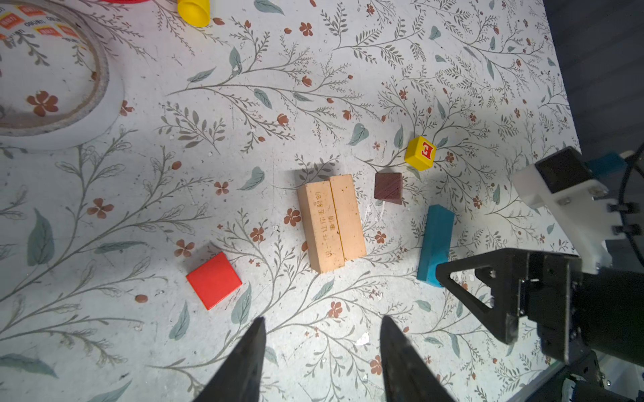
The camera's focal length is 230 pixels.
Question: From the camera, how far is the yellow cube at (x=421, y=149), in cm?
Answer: 27.5

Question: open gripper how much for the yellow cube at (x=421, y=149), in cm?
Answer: 3.6

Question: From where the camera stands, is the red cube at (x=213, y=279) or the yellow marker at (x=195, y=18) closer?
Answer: red cube

